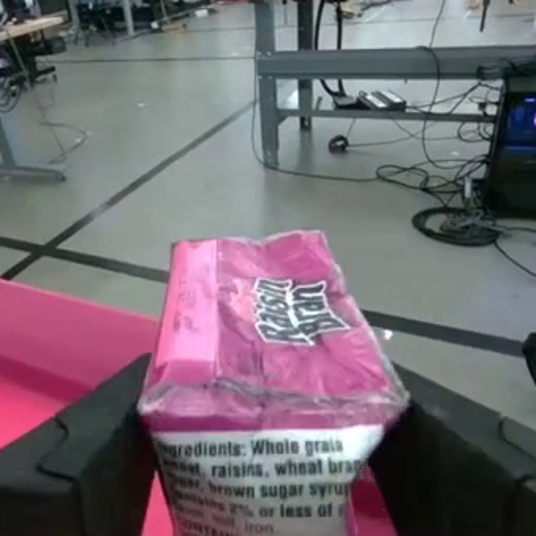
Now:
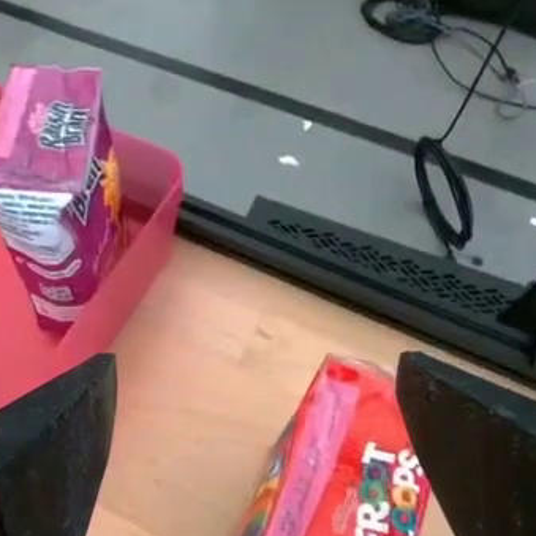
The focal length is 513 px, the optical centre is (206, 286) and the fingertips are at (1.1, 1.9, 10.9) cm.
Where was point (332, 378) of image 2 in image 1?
out of view
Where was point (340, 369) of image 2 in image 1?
out of view
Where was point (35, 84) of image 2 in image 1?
[224, 255]
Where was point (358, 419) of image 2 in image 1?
out of view
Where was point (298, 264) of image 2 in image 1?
out of view
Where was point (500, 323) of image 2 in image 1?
out of view
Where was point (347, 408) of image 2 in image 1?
out of view
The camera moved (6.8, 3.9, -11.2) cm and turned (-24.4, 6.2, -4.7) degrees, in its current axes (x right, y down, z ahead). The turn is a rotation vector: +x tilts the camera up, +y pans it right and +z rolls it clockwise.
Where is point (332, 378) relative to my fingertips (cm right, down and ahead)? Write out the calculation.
Match in image 1: out of view, so can't triangulate
Depth ≈ 15.6 cm
Right of the camera = (x - centre x) × depth / focal length = (332 - 206) × 15.6 / 513 = 3.8 cm
Down from the camera = (y - centre y) × depth / focal length = (378 - 286) × 15.6 / 513 = 2.8 cm
From the fingertips = (right, down, depth) - fingertips = (3.8, 2.8, 15.6) - (1.1, 1.9, 10.9) = (2.7, 0.9, 4.7) cm
Between the fingers? no
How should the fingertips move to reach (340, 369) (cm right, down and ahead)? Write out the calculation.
Match in image 1: out of view, so can't triangulate
Depth ≈ 15.8 cm
Right of the camera = (x - centre x) × depth / focal length = (340 - 206) × 15.8 / 513 = 4.1 cm
Down from the camera = (y - centre y) × depth / focal length = (369 - 286) × 15.8 / 513 = 2.6 cm
From the fingertips = (right, down, depth) - fingertips = (4.1, 2.6, 15.8) - (1.1, 1.9, 10.9) = (3.0, 0.7, 4.9) cm
Between the fingers? no
